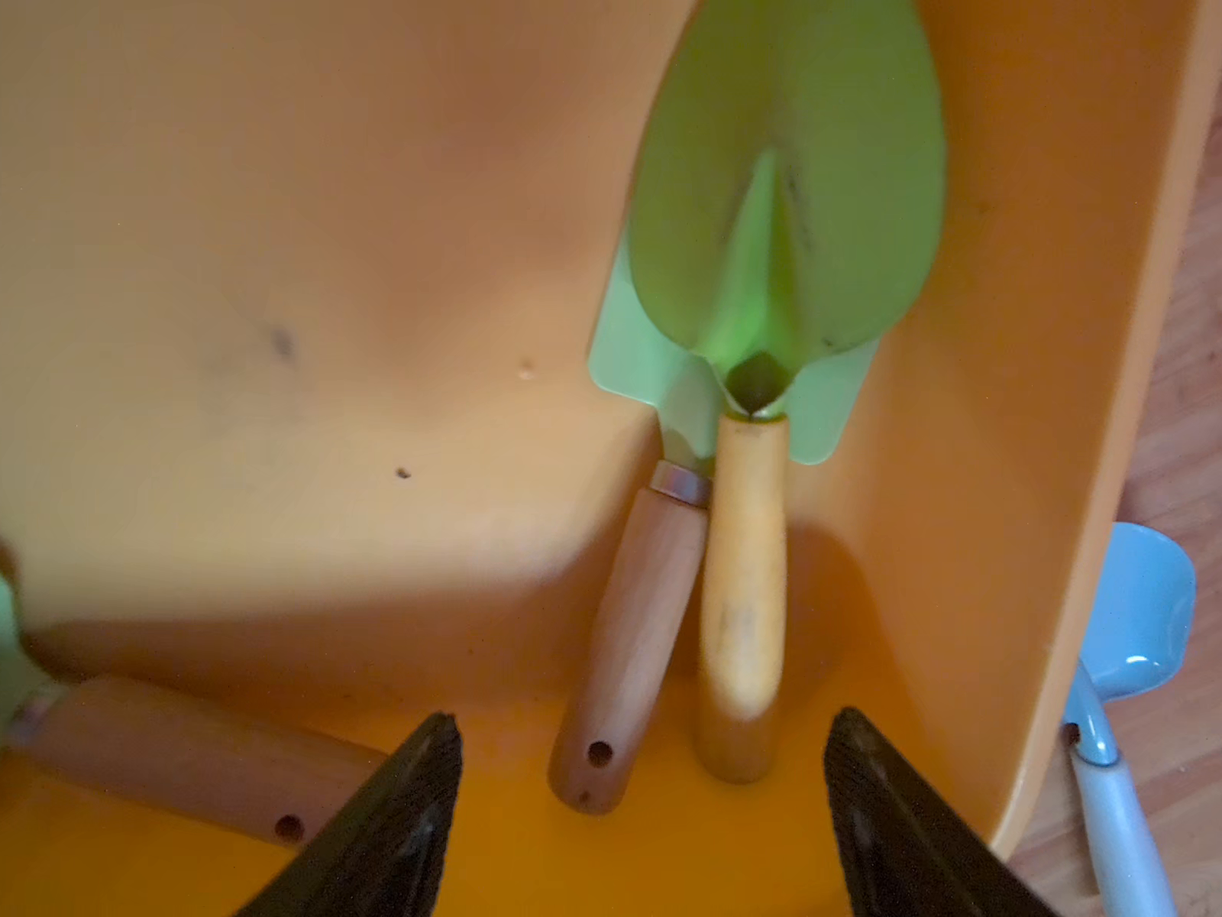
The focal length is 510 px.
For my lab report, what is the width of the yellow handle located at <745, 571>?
2.3 cm

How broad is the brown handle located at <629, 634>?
2.2 cm

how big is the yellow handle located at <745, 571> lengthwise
10.4 cm

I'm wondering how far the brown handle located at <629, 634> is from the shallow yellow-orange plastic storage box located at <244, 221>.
13.3 cm

